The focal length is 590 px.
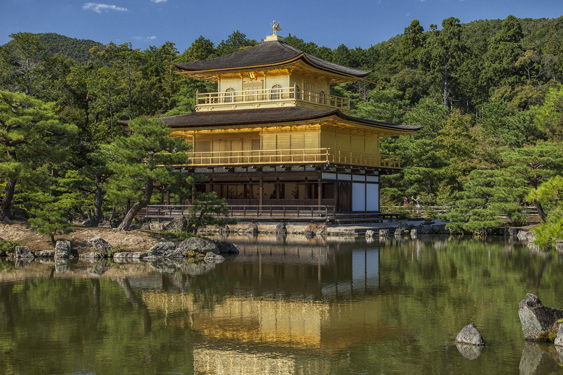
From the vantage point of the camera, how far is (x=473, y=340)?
892 cm

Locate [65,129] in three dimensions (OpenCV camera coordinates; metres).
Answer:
(-8.53, -2.31, 23.10)

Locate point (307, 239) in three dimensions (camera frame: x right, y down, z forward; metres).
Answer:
(1.18, 2.38, 27.43)

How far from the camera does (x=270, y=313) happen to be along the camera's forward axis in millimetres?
11306

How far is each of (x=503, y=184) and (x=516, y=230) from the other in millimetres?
3067

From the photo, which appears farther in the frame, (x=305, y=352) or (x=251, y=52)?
(x=251, y=52)

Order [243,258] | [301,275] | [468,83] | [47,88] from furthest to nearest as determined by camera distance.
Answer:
[468,83], [47,88], [243,258], [301,275]

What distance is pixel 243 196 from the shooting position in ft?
117

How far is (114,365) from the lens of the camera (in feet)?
26.0

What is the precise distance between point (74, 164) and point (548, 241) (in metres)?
24.8

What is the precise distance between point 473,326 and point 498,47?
55.1m

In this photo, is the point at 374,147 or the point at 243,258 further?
the point at 374,147

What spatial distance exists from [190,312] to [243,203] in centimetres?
2319

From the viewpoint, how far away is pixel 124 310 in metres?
11.4

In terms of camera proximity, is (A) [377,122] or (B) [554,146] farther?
(A) [377,122]

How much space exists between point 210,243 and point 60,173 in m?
10.7

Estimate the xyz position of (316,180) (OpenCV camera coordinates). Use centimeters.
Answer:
(193, -39, 3248)

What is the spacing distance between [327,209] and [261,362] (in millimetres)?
23279

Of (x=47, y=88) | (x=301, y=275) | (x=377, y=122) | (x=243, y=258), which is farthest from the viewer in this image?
(x=47, y=88)

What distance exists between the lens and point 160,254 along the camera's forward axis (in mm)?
19810

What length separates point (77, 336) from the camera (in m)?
9.42

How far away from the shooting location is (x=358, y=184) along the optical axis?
34413mm

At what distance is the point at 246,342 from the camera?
9.06m
